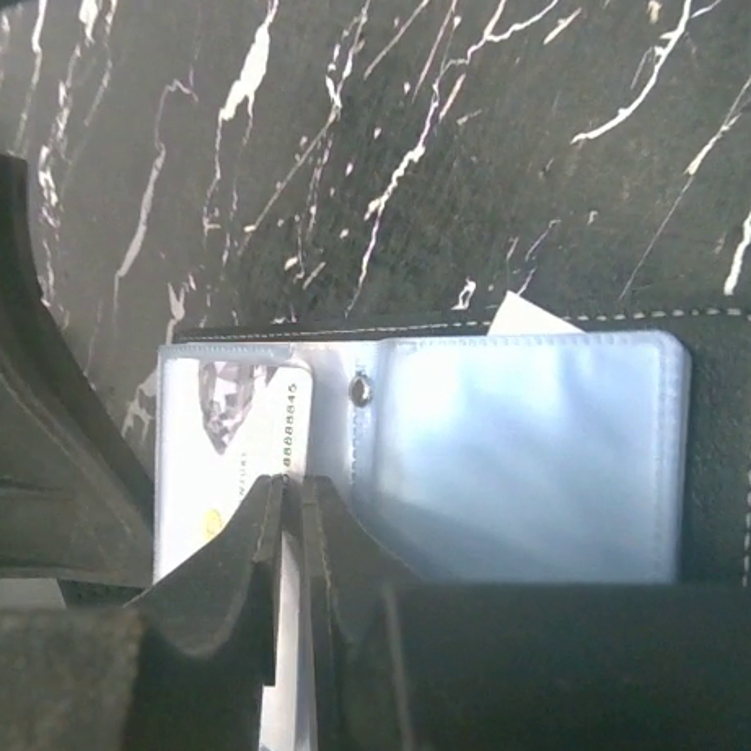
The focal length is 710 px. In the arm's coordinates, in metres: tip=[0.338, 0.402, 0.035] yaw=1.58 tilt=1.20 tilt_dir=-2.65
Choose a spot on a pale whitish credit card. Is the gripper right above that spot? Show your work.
Pale whitish credit card: at (240, 432)
Going straight down, the gripper lands at: (296, 488)
Gap right in the image ≈ -0.019 m
Gap up in the image ≈ 0.012 m
Image right, in the arm's axes = (cos(yaw), sin(yaw)) = (cos(1.58), sin(1.58)) = (-0.009, 1.000)
Image up, in the arm's axes = (-sin(yaw), cos(yaw)) = (-1.000, -0.009)
Move = gap right × image right + gap up × image up = -0.019 × (-0.009, 1.000) + 0.012 × (-1.000, -0.009) = (-0.012, -0.019) m
Target = tip + move = (0.338, 0.402) + (-0.012, -0.019) = (0.326, 0.383) m
Length of the move = √((-0.012)² + (-0.019)²) = 0.022 m
Lined up (within 0.02 m)? 0.022 ≥ 0.02, so no
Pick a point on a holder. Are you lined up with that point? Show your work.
Holder: at (737, 440)
Going straight down, the gripper lands at: (296, 488)
Gap right in the image ≈ 0.079 m
Gap up in the image ≈ 0.007 m
Image right, in the arm's axes = (cos(yaw), sin(yaw)) = (cos(1.58), sin(1.58)) = (-0.009, 1.000)
Image up, in the arm's axes = (-sin(yaw), cos(yaw)) = (-1.000, -0.009)
Move = gap right × image right + gap up × image up = 0.079 × (-0.009, 1.000) + 0.007 × (-1.000, -0.009) = (-0.008, 0.079) m
Target = tip + move = (0.338, 0.402) + (-0.008, 0.079) = (0.330, 0.481) m
Length of the move = √((-0.008)² + 0.079²) = 0.079 m
Lined up (within 0.02 m)? 0.079 ≥ 0.02, so no
